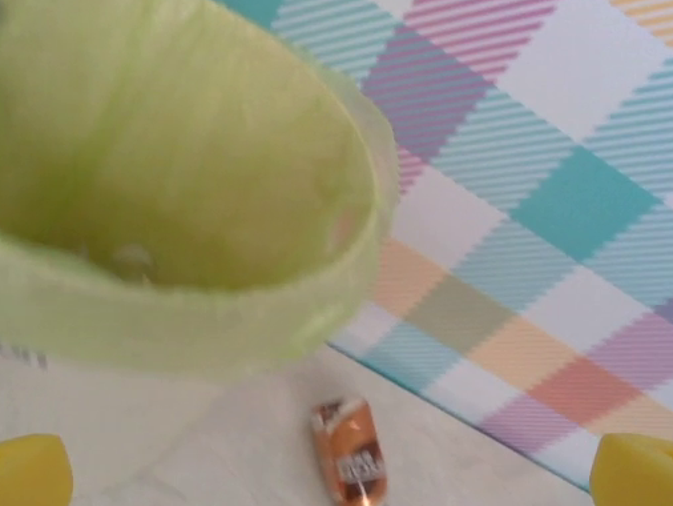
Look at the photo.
Distance from camera: which is greater, the bin near x=176, y=322 or the brown-labelled bottle near x=354, y=477? brown-labelled bottle
in the picture how much farther away pixel x=387, y=48 is than pixel x=87, y=304
[m] Digits only. 0.234
Pixel x=115, y=153 or pixel x=452, y=457, farther from camera? pixel x=452, y=457
I need to know if pixel x=503, y=79 is closer than 0.2 meters to the camera. No.
Estimate depth: pixel x=499, y=144. [m] Digits only. 0.444
For this image, determine the depth of pixel x=500, y=76. [m] Digits only. 0.411
Straight-line distance, the bin near x=176, y=322 to the brown-labelled bottle near x=354, y=477? [m] Digits only. 0.330
